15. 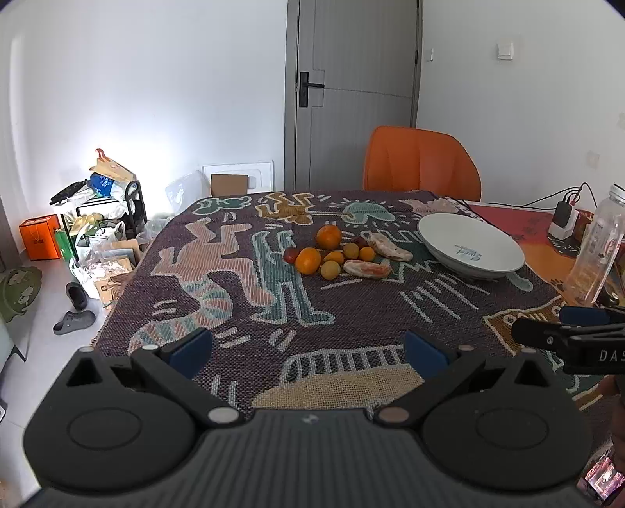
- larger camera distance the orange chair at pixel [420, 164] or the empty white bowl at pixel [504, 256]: The orange chair
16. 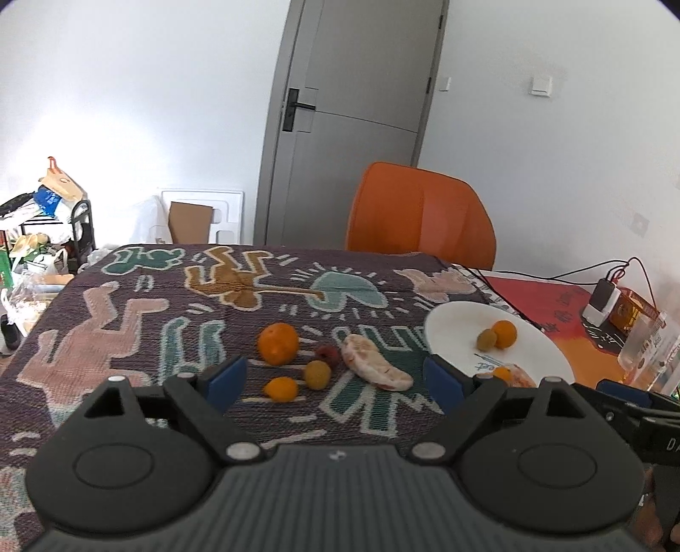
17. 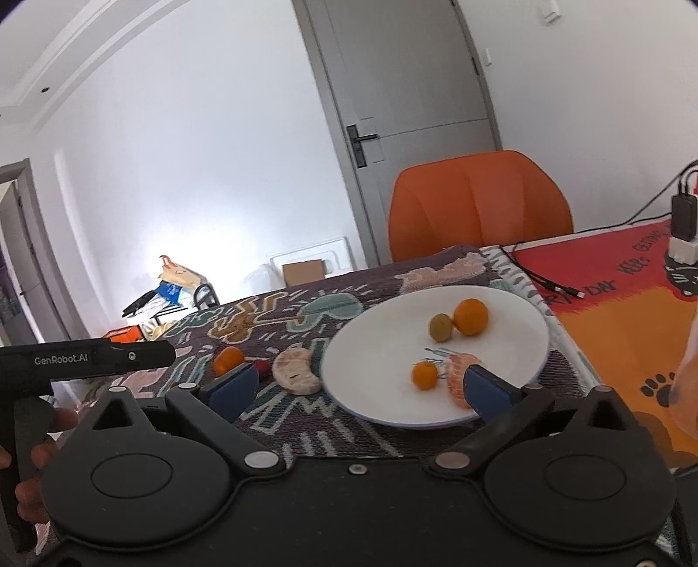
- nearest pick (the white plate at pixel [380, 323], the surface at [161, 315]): The white plate at pixel [380, 323]
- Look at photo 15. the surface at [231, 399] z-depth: 9in
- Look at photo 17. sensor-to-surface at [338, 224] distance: 70in
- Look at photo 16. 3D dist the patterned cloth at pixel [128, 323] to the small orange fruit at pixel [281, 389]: 8in
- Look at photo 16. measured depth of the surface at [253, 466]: 2in
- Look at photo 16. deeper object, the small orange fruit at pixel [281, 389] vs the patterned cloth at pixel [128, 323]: The patterned cloth
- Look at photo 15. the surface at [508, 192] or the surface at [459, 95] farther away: The surface at [459, 95]
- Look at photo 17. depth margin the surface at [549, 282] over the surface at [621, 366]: 6in
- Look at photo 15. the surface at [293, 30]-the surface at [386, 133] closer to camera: The surface at [386, 133]
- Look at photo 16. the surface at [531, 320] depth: 19in
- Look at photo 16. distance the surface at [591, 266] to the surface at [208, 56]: 73in
